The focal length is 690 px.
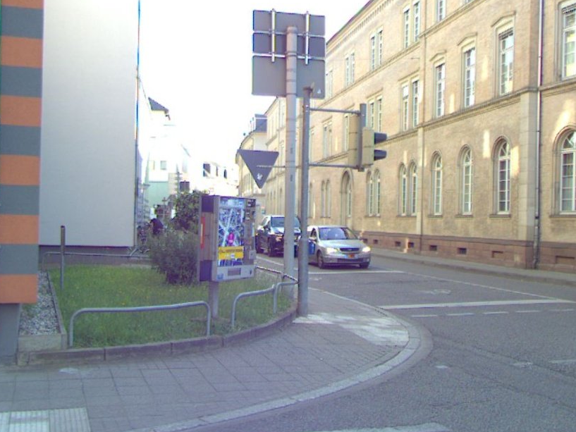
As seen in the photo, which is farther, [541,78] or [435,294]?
[541,78]

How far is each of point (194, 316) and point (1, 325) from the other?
8.29 feet

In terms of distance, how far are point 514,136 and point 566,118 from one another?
7.46ft

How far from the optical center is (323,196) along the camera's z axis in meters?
51.9

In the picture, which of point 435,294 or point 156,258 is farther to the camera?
point 435,294

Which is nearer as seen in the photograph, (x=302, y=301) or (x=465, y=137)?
(x=302, y=301)

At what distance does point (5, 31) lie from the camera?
659 cm

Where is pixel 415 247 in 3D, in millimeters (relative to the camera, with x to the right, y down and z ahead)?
(5927, 1440, 33263)

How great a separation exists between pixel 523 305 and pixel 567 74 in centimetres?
1249

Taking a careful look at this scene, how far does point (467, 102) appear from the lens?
28.5m

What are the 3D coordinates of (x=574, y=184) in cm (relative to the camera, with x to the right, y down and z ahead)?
(921, -97, 2328)

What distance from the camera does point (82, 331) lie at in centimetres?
756

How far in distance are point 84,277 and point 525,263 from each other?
662 inches

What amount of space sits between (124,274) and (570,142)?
16324 mm

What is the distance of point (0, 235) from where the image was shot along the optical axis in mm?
6570

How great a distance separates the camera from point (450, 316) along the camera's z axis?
37.5 ft

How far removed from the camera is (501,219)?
25930mm

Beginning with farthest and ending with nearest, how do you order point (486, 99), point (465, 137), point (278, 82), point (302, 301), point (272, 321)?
1. point (465, 137)
2. point (486, 99)
3. point (278, 82)
4. point (302, 301)
5. point (272, 321)

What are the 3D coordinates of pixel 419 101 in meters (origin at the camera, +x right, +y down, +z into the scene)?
(6.16, -5.19, 33.36)

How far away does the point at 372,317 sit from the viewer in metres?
11.1

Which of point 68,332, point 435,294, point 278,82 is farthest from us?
point 435,294

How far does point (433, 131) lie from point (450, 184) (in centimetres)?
297

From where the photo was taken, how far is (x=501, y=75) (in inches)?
1062
